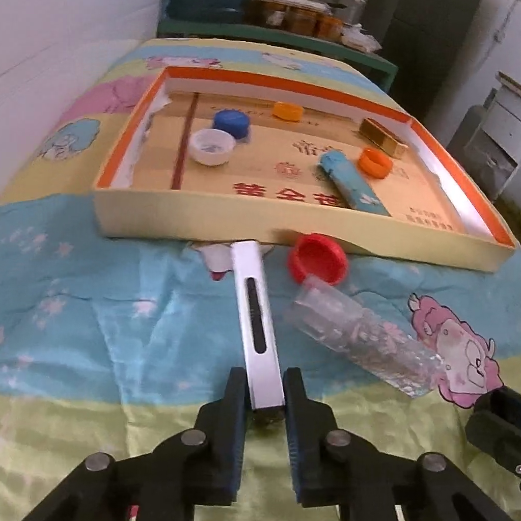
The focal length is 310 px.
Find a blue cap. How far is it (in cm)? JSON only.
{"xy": [232, 120], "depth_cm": 21.1}
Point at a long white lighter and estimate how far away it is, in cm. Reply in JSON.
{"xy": [246, 254], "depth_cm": 13.7}
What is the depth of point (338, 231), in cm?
16.4
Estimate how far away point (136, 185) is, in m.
0.176
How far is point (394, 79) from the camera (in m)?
1.587
